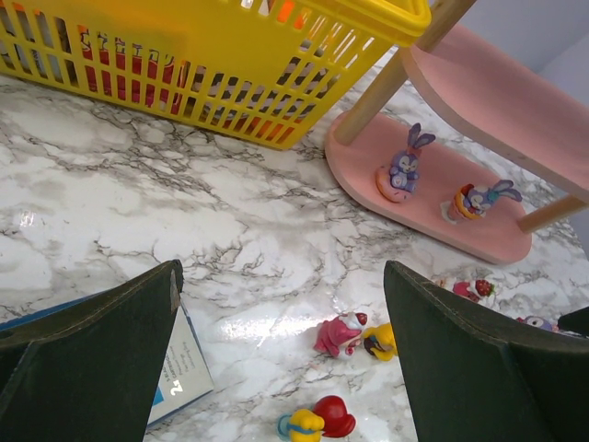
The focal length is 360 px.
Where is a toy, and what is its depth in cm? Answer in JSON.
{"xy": [338, 336], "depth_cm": 36.6}
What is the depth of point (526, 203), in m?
0.702
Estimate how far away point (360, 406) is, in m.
0.389
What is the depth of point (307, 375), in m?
0.380
